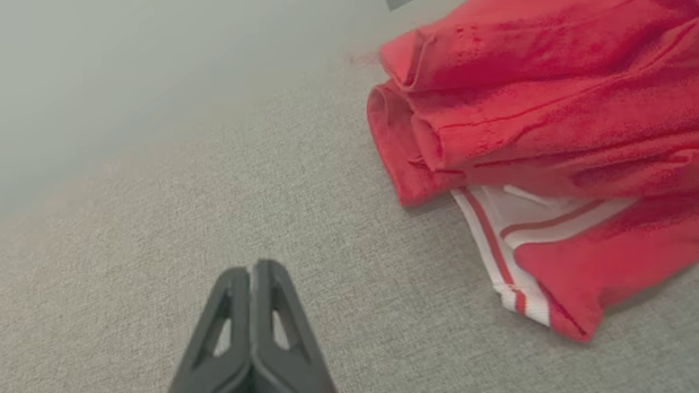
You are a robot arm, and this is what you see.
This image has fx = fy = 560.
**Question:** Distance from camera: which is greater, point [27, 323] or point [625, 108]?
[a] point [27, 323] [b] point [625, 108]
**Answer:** a

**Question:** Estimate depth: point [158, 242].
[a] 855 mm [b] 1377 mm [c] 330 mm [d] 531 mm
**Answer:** c

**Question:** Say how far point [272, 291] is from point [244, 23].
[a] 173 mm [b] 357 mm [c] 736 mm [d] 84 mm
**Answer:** c

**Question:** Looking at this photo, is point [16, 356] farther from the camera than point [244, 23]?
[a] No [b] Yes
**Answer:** a

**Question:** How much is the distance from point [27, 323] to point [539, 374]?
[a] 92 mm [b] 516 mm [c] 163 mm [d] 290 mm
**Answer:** d

